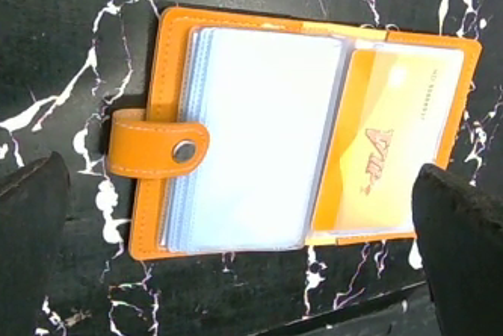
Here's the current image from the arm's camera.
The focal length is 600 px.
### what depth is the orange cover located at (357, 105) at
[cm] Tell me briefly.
The orange cover located at (357, 105) sits about 25.5 cm away.

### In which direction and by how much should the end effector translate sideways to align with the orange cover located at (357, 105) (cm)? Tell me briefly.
Maybe 5.0 cm to the right.

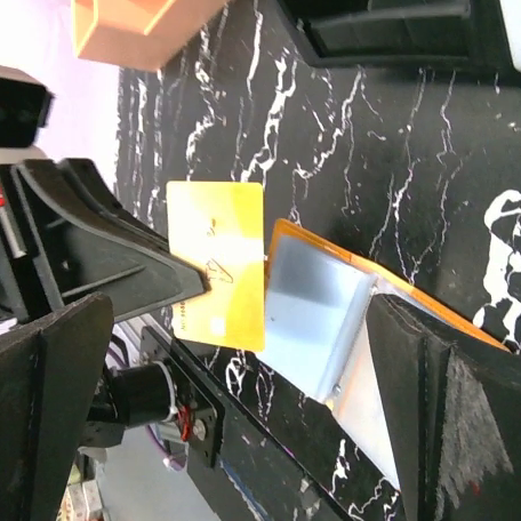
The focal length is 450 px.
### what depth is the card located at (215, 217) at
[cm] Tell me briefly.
The card located at (215, 217) sits about 22.2 cm away.

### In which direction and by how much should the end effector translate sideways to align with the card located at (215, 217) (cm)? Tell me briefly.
Maybe 1.4 cm to the left.

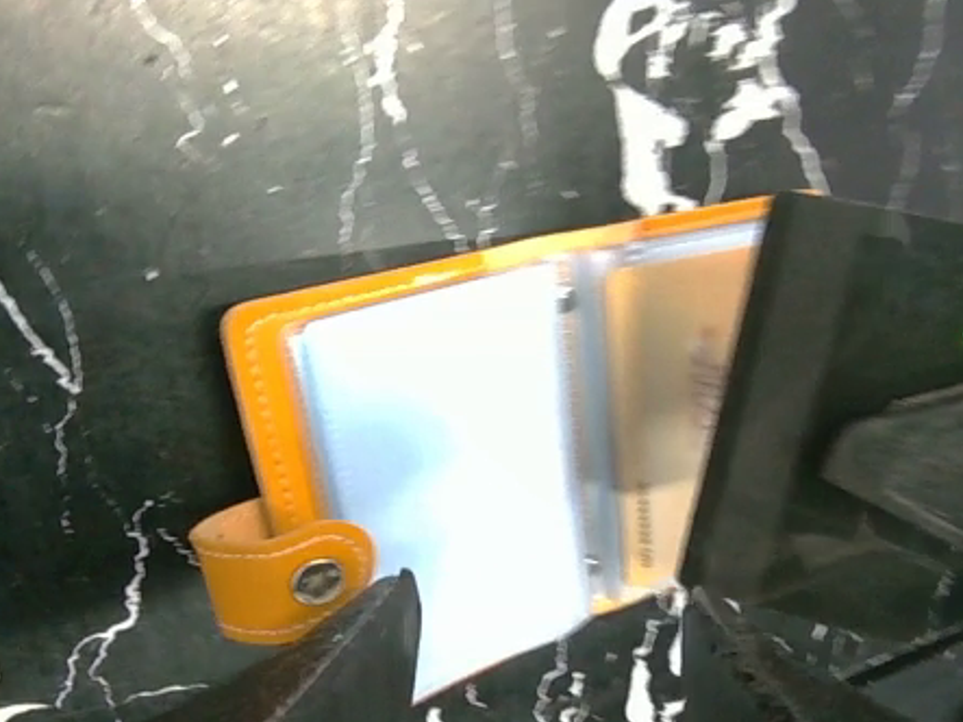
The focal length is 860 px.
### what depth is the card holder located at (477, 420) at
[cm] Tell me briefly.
The card holder located at (477, 420) sits about 19.3 cm away.

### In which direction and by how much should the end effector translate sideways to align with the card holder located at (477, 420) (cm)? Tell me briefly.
Maybe 1.6 cm to the left.

